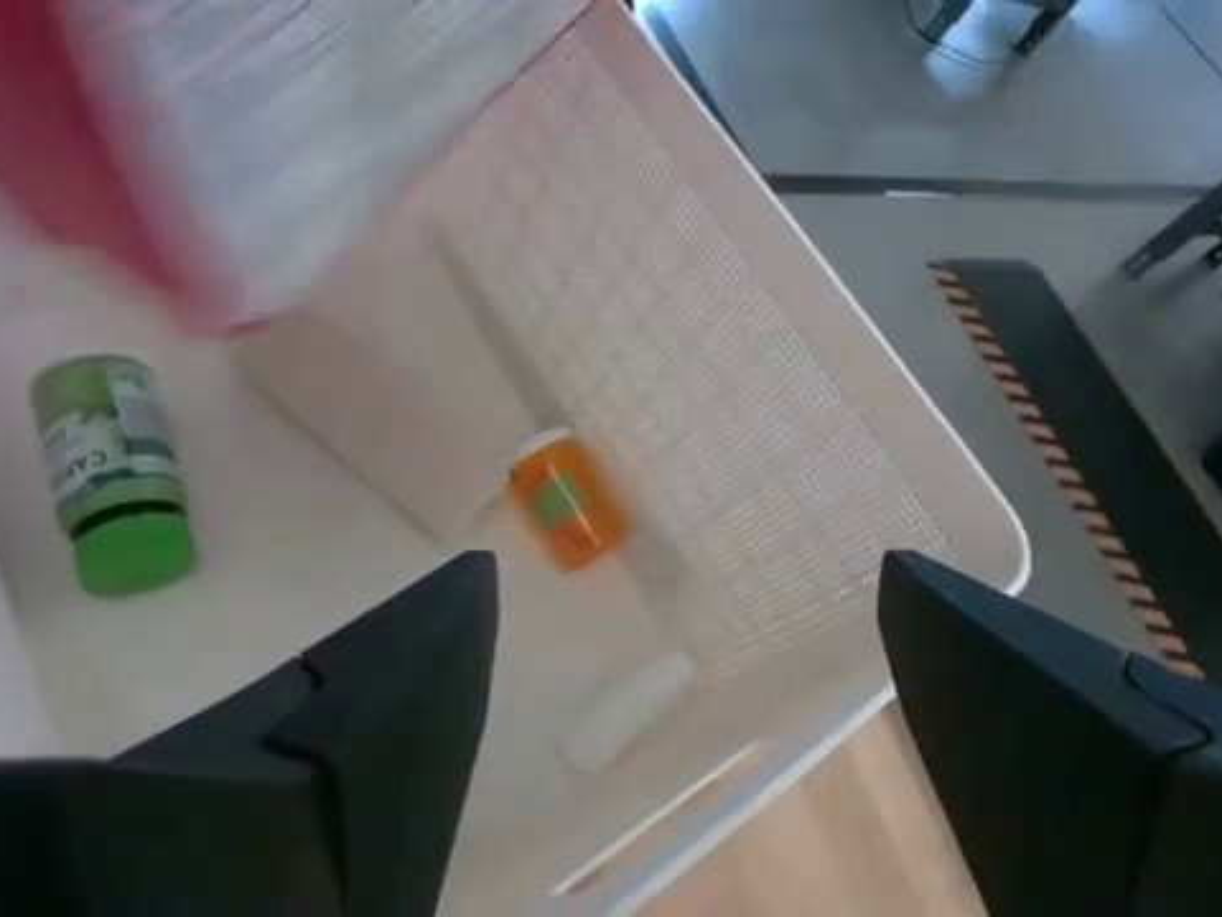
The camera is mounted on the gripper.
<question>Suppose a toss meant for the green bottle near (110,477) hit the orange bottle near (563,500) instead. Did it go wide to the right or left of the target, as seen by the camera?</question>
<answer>right</answer>
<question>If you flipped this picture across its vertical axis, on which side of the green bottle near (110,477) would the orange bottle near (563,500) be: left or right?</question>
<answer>left</answer>
